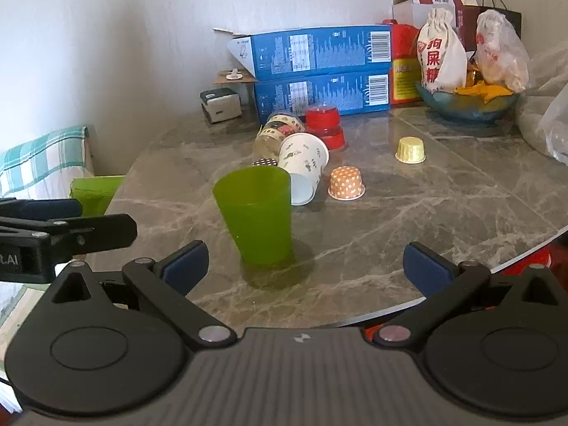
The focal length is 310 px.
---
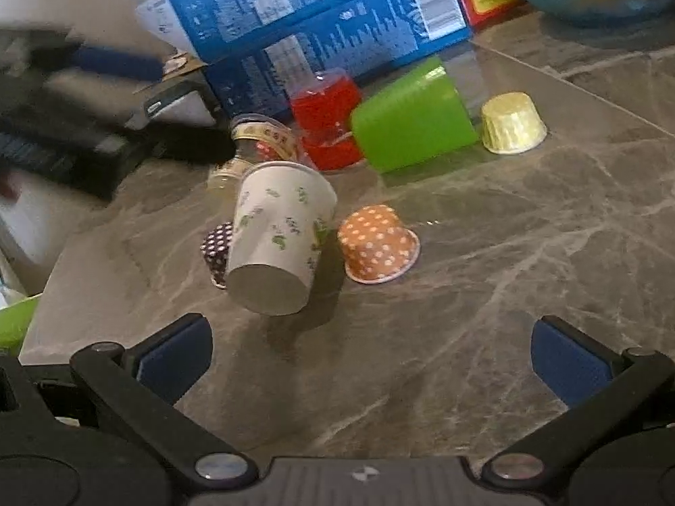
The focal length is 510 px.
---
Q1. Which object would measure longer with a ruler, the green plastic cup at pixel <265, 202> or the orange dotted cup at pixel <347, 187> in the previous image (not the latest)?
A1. green plastic cup

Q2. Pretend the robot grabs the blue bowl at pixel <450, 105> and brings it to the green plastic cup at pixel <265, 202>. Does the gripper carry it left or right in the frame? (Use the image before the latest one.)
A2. left

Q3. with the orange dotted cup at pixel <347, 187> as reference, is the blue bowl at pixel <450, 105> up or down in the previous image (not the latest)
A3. up

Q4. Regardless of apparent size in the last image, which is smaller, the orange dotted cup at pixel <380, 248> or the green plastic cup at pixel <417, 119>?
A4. orange dotted cup

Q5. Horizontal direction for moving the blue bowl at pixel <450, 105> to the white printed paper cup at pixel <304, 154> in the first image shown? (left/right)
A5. left

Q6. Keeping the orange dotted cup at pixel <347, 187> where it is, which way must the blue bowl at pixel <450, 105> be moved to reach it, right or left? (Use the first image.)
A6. left

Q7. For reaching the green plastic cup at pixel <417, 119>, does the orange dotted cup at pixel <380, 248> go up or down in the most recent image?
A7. up

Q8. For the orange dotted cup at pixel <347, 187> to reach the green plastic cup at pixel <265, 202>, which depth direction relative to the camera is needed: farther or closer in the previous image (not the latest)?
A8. closer

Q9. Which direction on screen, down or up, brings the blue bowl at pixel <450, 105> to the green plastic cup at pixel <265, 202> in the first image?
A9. down

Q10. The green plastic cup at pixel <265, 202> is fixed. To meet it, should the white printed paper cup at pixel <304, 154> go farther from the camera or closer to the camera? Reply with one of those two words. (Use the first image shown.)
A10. closer

